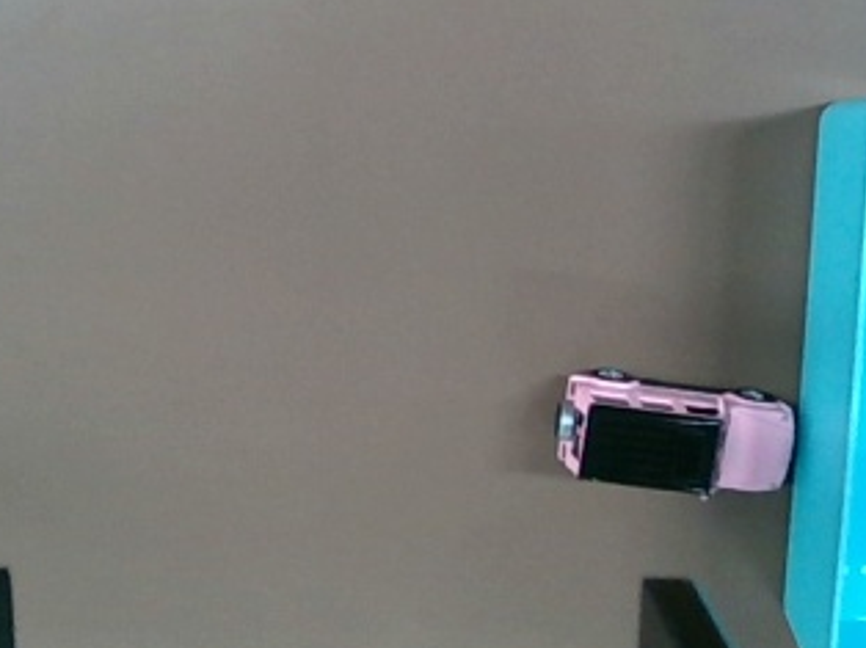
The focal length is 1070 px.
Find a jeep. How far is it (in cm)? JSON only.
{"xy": [674, 437], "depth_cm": 55.3}
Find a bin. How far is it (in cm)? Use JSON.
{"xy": [842, 450], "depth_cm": 51.9}
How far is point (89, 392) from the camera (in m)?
0.612
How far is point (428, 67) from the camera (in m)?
0.579
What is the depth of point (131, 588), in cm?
62.8
